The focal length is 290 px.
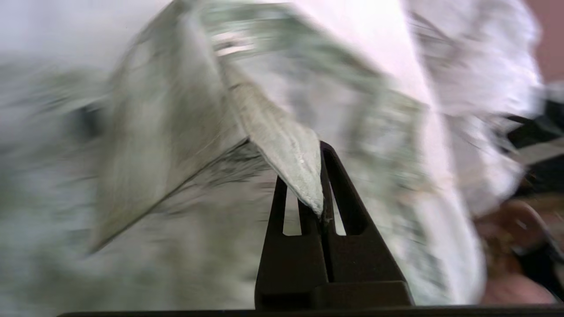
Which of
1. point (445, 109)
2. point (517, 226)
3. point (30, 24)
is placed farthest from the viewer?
point (517, 226)

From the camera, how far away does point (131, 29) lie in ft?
0.646

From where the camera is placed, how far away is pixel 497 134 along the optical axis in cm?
100.1

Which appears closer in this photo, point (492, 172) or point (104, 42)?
point (104, 42)

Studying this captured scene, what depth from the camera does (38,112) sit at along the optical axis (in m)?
0.156

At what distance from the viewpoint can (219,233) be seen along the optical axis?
0.235 meters

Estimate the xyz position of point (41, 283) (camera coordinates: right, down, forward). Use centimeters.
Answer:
(-13.9, 7.1, 16.5)

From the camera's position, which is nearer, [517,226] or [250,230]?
[250,230]

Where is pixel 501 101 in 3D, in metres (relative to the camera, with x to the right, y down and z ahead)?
(0.727, -0.200, 0.938)

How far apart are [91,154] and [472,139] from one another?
108.8cm

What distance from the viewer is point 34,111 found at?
0.155 meters

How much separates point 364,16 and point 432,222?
37.5 cm

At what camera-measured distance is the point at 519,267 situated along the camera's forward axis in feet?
4.316

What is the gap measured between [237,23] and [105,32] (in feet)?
0.331

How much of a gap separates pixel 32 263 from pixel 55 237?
0.055 ft

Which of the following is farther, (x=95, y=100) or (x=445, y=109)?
(x=445, y=109)

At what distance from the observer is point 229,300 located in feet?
0.743

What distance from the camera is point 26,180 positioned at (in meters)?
0.155

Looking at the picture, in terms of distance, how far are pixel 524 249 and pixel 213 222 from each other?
1.722 metres

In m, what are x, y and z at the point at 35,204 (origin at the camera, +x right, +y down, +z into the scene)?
(-0.139, 0.024, 0.161)

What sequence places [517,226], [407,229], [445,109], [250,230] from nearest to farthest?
1. [250,230]
2. [407,229]
3. [445,109]
4. [517,226]

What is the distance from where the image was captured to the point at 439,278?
48.1cm

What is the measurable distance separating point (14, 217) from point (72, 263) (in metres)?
0.040
